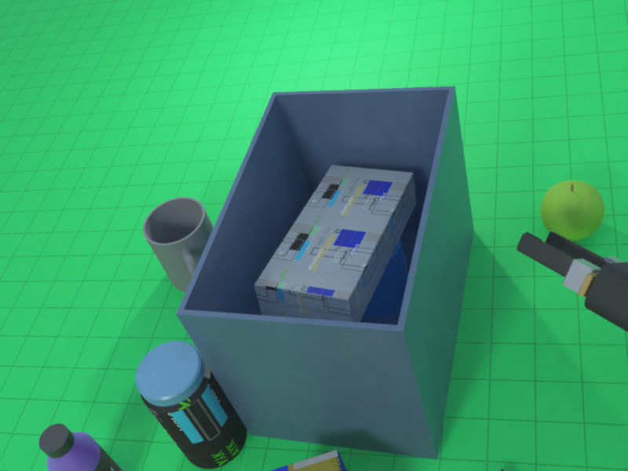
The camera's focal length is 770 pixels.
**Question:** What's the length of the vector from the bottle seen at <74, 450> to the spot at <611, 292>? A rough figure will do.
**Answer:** ~52 centimetres

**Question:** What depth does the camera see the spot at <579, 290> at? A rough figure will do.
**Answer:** ~68 centimetres

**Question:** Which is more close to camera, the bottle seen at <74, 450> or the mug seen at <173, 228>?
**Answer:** the bottle

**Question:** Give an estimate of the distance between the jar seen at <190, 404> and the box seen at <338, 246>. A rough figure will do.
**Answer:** ~21 centimetres

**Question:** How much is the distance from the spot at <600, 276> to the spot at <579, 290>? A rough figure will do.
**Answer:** ~2 centimetres

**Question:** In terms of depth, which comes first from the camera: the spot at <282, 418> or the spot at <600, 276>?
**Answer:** the spot at <600, 276>

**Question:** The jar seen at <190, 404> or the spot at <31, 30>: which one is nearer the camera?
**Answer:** the jar seen at <190, 404>

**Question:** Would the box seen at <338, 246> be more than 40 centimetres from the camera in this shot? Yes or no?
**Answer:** yes

